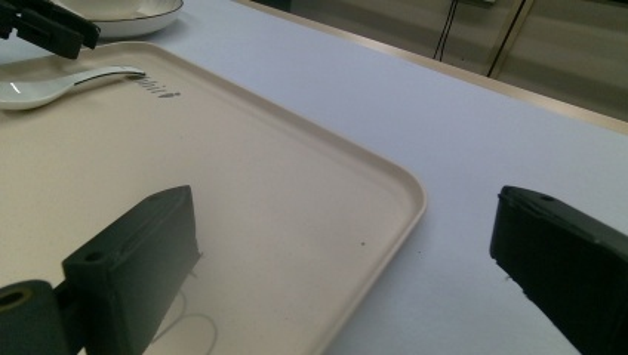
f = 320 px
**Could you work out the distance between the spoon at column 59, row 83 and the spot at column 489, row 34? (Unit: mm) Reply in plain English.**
The actual distance between the spoon at column 59, row 83 and the spot at column 489, row 34 is close to 1367 millimeters.

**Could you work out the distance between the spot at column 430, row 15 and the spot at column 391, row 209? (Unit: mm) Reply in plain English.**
The actual distance between the spot at column 430, row 15 and the spot at column 391, row 209 is close to 1328 millimeters.

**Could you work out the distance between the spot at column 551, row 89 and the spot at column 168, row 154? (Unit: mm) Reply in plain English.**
The actual distance between the spot at column 551, row 89 and the spot at column 168, row 154 is close to 1411 millimeters.

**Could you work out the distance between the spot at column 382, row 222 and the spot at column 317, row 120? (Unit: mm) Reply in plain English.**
The actual distance between the spot at column 382, row 222 and the spot at column 317, row 120 is close to 127 millimeters.

